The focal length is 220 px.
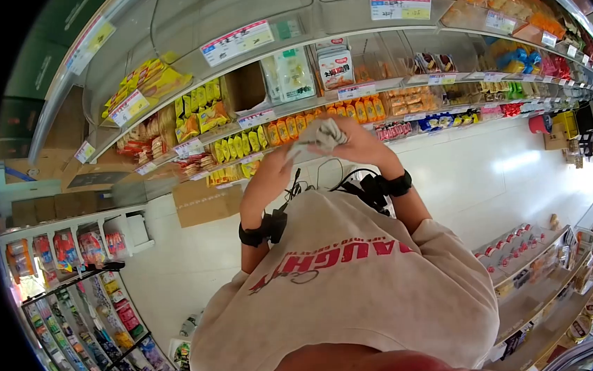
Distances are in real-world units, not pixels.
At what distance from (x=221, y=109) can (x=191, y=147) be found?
146 mm

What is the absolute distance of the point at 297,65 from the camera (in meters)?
0.49

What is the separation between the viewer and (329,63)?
479 mm

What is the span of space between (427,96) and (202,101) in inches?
34.35

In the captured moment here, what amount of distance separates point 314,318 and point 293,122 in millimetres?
737

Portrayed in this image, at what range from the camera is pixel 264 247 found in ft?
1.33

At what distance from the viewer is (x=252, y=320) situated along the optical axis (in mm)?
227

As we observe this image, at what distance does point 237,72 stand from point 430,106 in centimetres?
76.8

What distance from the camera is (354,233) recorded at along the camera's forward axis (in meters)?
0.34

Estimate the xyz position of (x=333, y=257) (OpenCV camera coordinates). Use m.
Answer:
(0.052, 0.104, 0.295)

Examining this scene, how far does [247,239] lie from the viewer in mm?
380

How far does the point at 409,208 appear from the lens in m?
0.37

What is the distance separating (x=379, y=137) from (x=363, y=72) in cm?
38.0

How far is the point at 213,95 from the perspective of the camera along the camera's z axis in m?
0.61

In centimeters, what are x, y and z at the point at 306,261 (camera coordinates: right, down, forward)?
(1.4, 11.3, 30.5)

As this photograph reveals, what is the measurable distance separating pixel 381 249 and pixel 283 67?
47.7 cm

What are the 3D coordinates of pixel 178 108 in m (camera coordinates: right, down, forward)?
(-0.414, -0.260, 0.627)

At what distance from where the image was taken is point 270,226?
40.0cm
